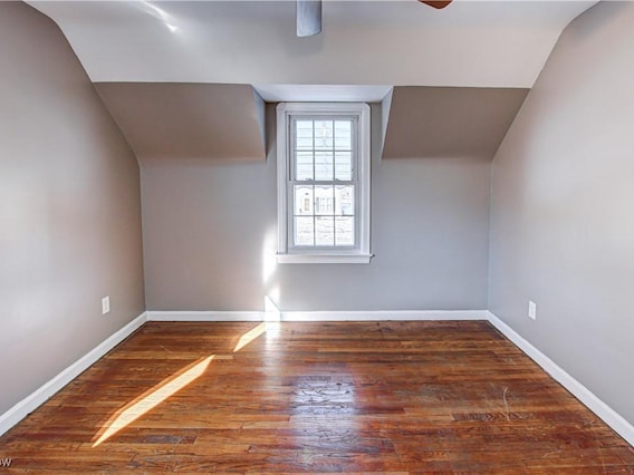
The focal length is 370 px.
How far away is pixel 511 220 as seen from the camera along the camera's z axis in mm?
3141

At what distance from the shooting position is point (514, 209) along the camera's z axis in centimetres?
309

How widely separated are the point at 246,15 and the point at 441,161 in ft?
6.79

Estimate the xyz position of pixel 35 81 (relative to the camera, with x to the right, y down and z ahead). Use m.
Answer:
(-1.61, -0.89, 2.08)

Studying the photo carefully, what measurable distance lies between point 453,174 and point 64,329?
3.31 m

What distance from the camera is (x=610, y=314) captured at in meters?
2.03

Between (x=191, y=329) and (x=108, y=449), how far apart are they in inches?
63.1

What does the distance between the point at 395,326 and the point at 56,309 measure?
8.68 feet

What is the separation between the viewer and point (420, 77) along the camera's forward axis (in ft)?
8.96

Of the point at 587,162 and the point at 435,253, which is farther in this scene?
the point at 435,253

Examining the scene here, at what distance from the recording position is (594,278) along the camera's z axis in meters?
2.15

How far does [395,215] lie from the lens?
3508mm

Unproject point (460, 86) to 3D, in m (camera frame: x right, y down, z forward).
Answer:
(1.07, -1.13, 2.81)

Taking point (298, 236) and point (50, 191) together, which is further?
point (298, 236)

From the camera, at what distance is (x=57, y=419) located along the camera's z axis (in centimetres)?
198

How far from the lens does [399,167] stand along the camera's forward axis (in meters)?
3.46

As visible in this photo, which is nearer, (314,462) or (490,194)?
(314,462)

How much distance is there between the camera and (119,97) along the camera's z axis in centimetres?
276

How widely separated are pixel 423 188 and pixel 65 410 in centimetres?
315

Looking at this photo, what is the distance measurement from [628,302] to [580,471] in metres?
0.84

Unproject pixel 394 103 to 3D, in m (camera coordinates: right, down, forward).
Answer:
(0.61, -1.05, 2.93)

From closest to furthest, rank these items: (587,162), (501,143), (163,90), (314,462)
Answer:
(314,462), (587,162), (163,90), (501,143)

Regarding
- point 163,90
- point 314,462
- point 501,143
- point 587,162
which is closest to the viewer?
point 314,462
